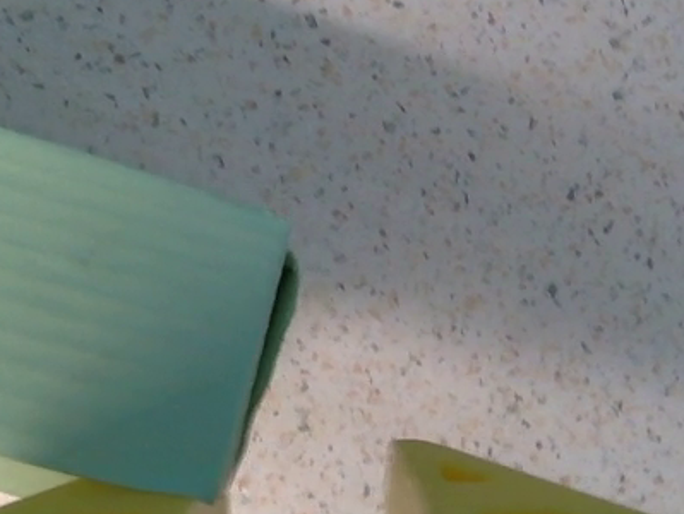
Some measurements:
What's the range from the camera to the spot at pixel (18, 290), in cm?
Around 7.7 cm
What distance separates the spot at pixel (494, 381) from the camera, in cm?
Around 21.0 cm
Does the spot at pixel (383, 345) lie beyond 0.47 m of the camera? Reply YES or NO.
NO
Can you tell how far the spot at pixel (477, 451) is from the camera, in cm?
Around 20.8 cm
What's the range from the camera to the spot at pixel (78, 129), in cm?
Around 18.7 cm
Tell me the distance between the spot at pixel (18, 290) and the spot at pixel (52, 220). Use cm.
Around 0.9 cm
